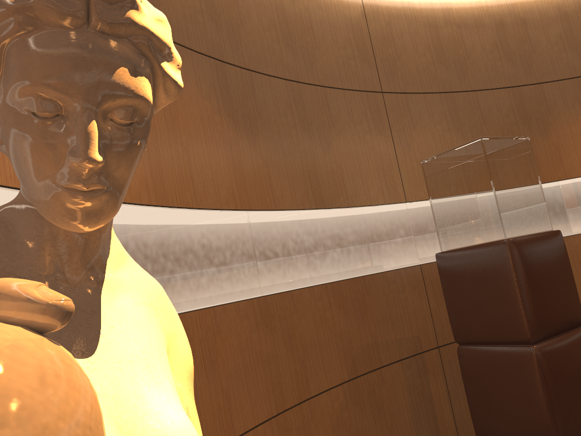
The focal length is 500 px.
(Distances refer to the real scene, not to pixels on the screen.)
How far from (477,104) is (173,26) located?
92.0 inches

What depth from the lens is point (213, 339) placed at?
197 centimetres

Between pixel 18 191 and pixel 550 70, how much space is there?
3.77 m

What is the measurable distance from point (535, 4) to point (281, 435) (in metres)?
3.62

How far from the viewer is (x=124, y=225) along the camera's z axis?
170 centimetres

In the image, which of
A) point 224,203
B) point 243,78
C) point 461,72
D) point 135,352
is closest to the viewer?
point 135,352

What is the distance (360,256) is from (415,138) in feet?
3.23

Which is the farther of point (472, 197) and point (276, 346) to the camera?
point (472, 197)

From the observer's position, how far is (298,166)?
2.72 m

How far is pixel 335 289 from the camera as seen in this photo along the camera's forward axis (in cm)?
270

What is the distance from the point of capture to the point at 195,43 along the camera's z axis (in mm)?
2315

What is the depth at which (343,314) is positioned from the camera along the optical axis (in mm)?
2702

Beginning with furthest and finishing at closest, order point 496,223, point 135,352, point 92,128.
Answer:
1. point 496,223
2. point 135,352
3. point 92,128

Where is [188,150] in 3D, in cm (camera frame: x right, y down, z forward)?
(-43, -28, 211)

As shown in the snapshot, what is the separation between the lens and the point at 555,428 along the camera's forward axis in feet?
7.23

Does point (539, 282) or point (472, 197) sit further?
point (472, 197)

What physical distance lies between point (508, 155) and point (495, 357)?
38.9 inches

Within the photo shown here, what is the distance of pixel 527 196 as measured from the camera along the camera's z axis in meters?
2.51

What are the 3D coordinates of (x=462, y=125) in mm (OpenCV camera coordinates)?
(1211, -655, 3551)

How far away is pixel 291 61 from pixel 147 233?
1.53m

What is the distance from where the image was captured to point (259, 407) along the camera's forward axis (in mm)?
2113

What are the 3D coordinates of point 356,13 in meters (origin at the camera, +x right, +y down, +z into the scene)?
(0.44, -1.35, 3.34)
